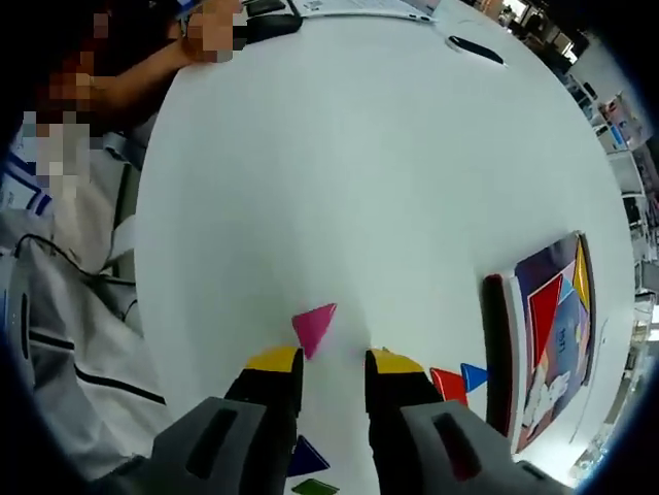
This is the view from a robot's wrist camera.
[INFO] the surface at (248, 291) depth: 130 mm
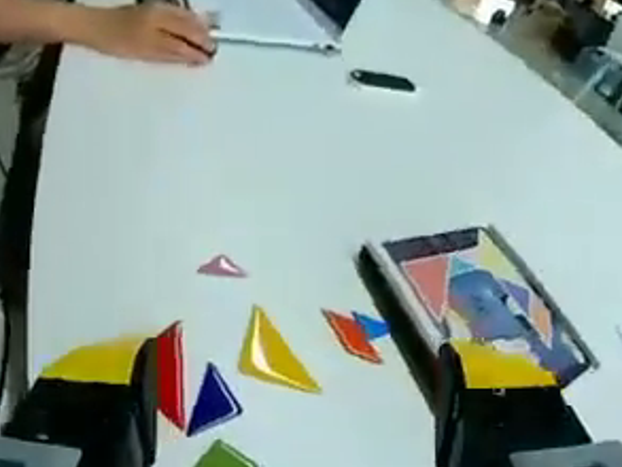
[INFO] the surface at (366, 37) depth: 843 mm
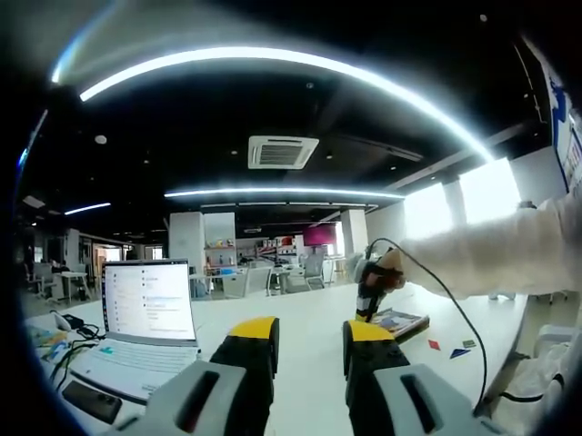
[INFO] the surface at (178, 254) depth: 4252 mm
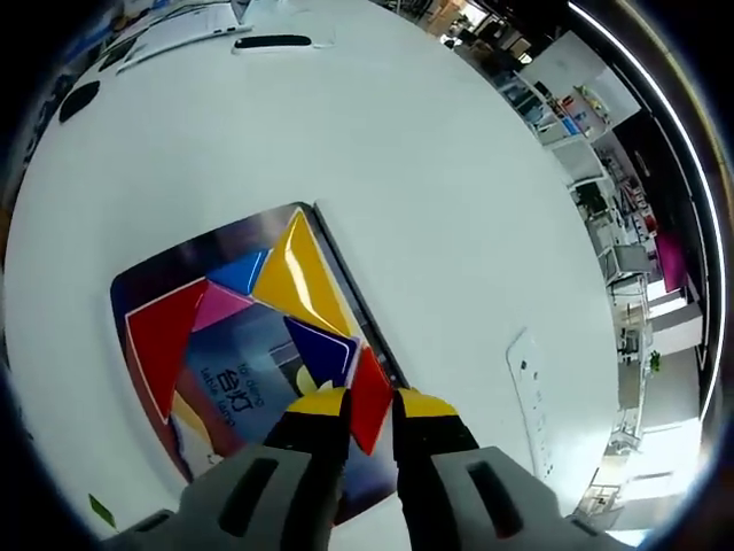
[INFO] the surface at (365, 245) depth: 177 mm
